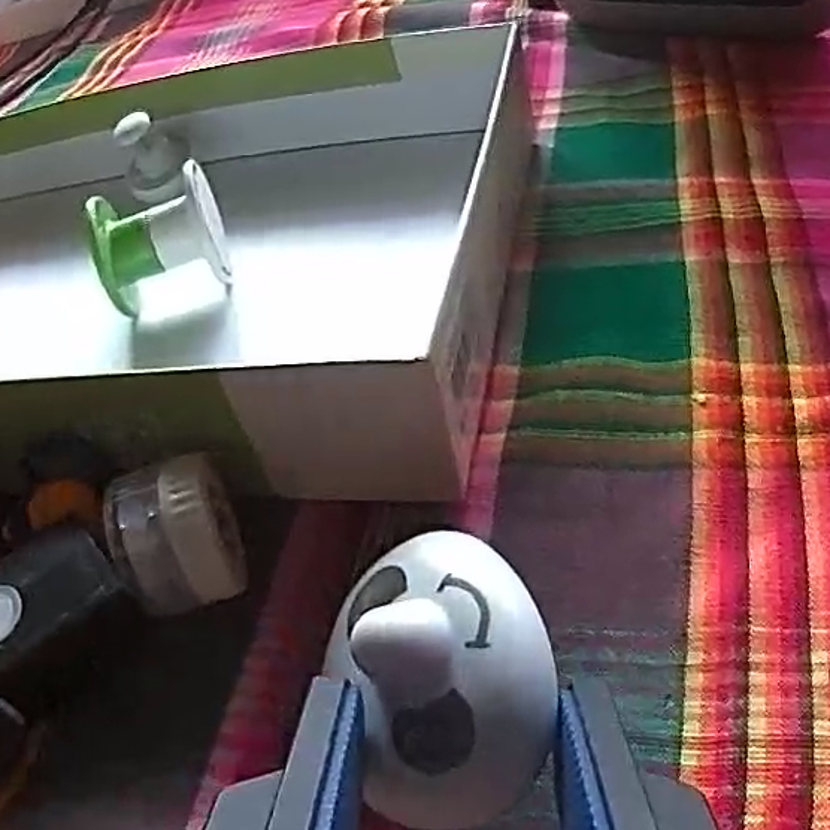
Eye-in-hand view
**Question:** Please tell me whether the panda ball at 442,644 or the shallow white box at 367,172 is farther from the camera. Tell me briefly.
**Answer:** The shallow white box lies farther out.

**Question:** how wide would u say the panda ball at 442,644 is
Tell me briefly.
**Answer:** Best guess: 0.026 m.

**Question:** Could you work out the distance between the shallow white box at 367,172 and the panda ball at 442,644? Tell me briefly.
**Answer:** That's roughly 0.183 m.

